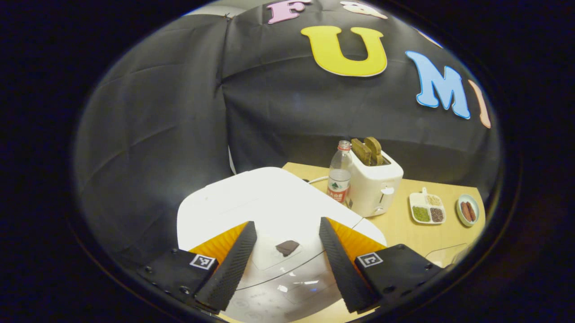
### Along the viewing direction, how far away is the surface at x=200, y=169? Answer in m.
Roughly 0.507 metres

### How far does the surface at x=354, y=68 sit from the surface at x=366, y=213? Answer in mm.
Roughly 495 millimetres

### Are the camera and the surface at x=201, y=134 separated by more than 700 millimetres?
No

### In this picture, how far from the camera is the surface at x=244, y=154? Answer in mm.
Roughly 693 millimetres

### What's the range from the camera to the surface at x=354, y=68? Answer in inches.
Roughly 12.7 inches

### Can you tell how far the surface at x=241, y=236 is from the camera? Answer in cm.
Roughly 11.3 centimetres

